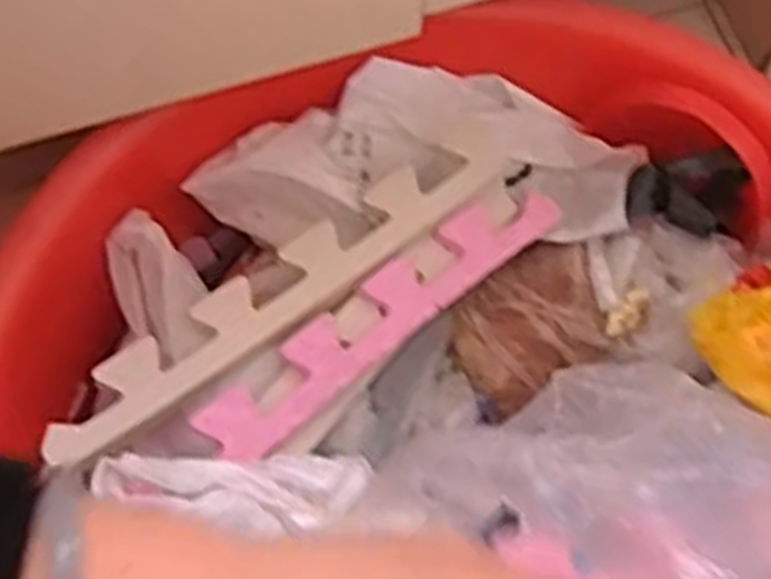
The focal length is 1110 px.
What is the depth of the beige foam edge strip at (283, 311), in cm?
58.7
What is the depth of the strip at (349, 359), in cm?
59.0
